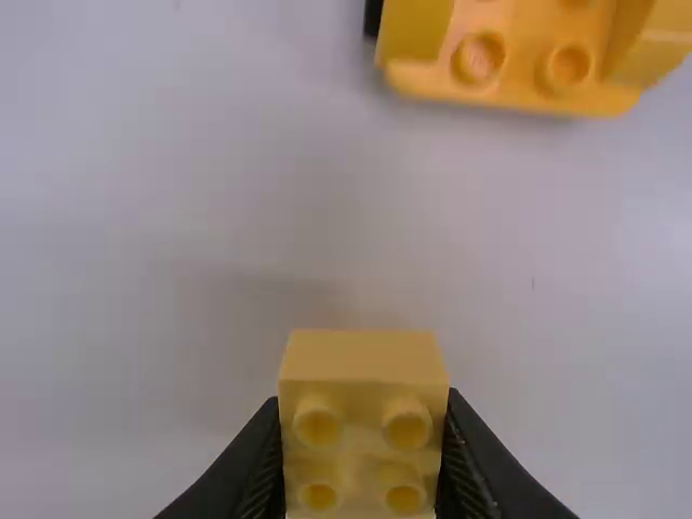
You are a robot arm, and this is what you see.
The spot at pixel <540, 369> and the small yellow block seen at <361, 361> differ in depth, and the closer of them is the small yellow block seen at <361, 361>.
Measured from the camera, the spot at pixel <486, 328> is 11.9 centimeters away.
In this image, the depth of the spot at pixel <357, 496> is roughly 8.3 centimeters.
